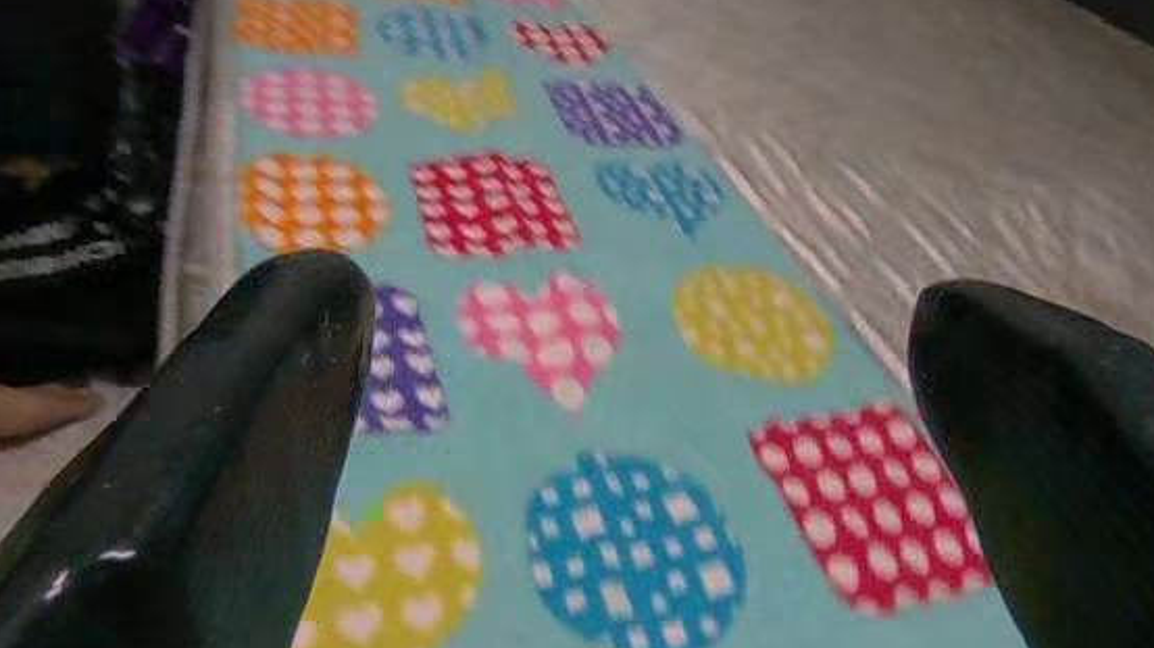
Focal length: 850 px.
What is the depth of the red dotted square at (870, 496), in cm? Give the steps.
Physical span: about 13.8 cm
Edges: (824, 417), (932, 600)
Apparent span = sqrt((932 - 824)^2 + (600 - 417)^2) = 212 px
Depth = focal length * physical span / apparent span = 850 * 13.8 / 212 = 55.3 cm
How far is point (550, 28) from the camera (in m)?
1.066
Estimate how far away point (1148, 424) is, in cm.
6.5
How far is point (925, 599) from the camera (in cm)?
49.4
